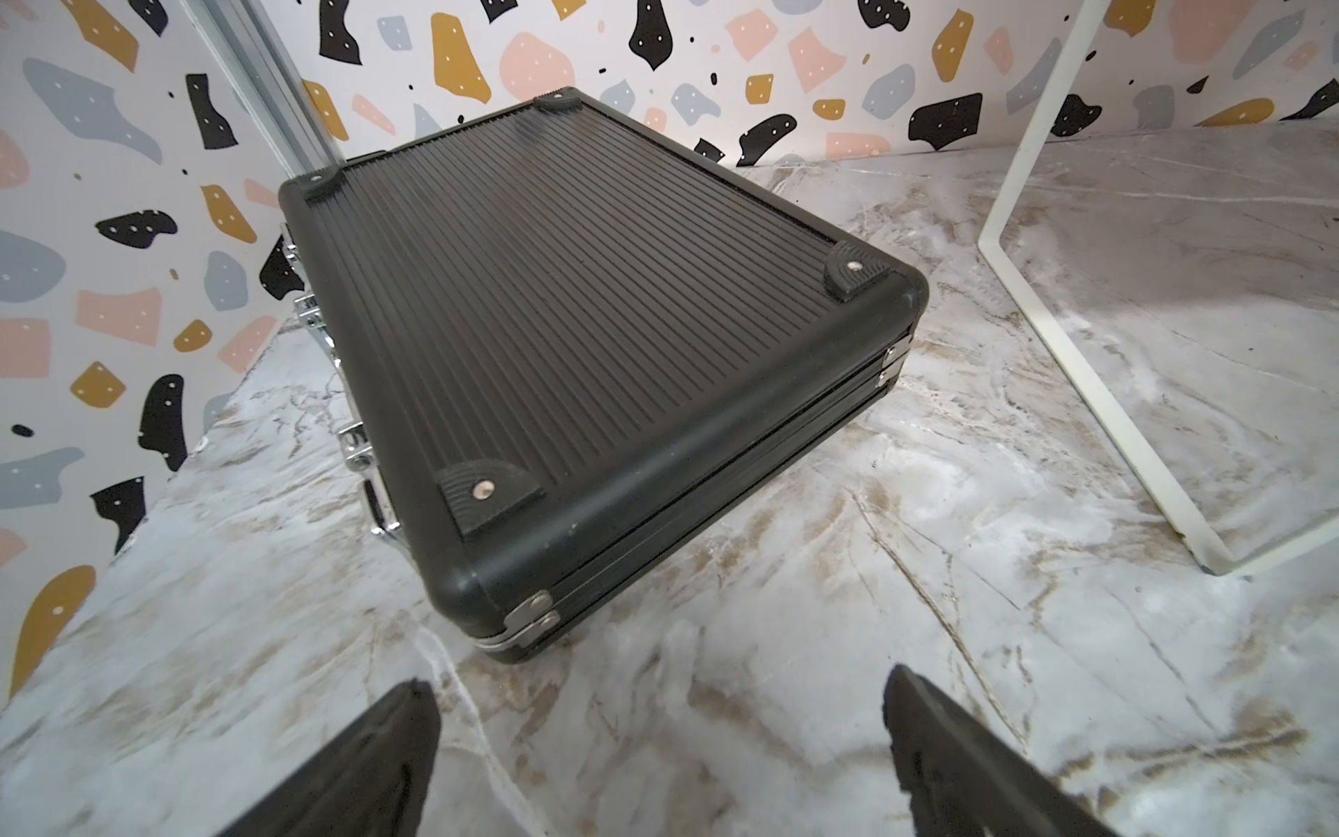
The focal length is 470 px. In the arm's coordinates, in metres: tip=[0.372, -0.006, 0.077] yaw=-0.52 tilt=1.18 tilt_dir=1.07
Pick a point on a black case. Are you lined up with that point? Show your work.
Black case: pixel (607, 329)
Where the gripper would land, going straight down: (676, 758)
Error right in the image ≈ -0.020 m
Error up in the image ≈ 0.117 m
Image right, in the arm's axes = (cos(yaw), sin(yaw)) = (cos(-0.52), sin(-0.52)) = (0.868, -0.497)
Image up, in the arm's axes = (-sin(yaw), cos(yaw)) = (0.497, 0.868)
Move = error right × image right + error up × image up = -0.020 × (0.868, -0.497) + 0.117 × (0.497, 0.868) = (0.041, 0.111) m
New position = tip + move = (0.372, -0.006) + (0.041, 0.111) = (0.413, 0.105) m
Distance to move = √(0.041² + 0.111²) = 0.118 m
Lined up (within 0.02 m)? 0.118 ≥ 0.02, so no
